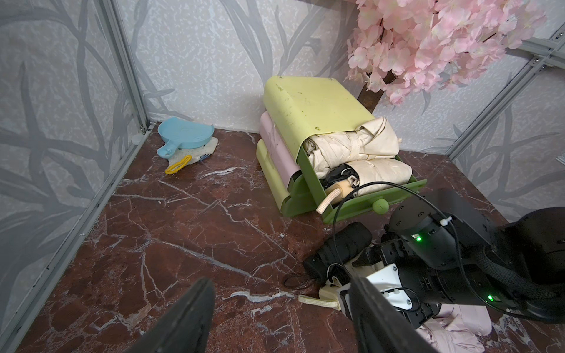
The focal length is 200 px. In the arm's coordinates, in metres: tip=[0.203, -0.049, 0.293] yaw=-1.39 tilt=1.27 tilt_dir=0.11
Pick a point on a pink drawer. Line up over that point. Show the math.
Pink drawer: at (277, 149)
Where the gripper would land: below the image
Offset right in the image: about 0.025 m
Offset up in the image: about 0.307 m
Image right, in the arm's axes = (cos(yaw), sin(yaw)) = (cos(-1.39), sin(-1.39)) = (0.180, -0.984)
Image up, in the arm's axes = (-sin(yaw), cos(yaw)) = (0.984, 0.180)
Move = offset right * image right + offset up * image up = 0.025 * (0.180, -0.984) + 0.307 * (0.984, 0.180) = (0.307, 0.031) m
Target = tip + move = (0.203, -0.049) + (0.307, 0.031) = (0.510, -0.018) m
Length of the move = sqrt(0.307^2 + 0.031^2) = 0.309 m
Lined up before the move (within 0.02 m)? 0.309 >= 0.02, so no
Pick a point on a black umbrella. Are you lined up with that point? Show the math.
Black umbrella: at (345, 244)
Where the gripper would land: below the image
Offset right in the image: about 0.184 m
Offset up in the image: about 0.163 m
Image right, in the arm's axes = (cos(yaw), sin(yaw)) = (cos(-1.39), sin(-1.39)) = (0.180, -0.984)
Image up, in the arm's axes = (-sin(yaw), cos(yaw)) = (0.984, 0.180)
Move = offset right * image right + offset up * image up = 0.184 * (0.180, -0.984) + 0.163 * (0.984, 0.180) = (0.194, -0.152) m
Target = tip + move = (0.203, -0.049) + (0.194, -0.152) = (0.397, -0.201) m
Length of the move = sqrt(0.194^2 + (-0.152)^2) = 0.246 m
Lined up (within 0.02 m)? 0.246 >= 0.02, so no
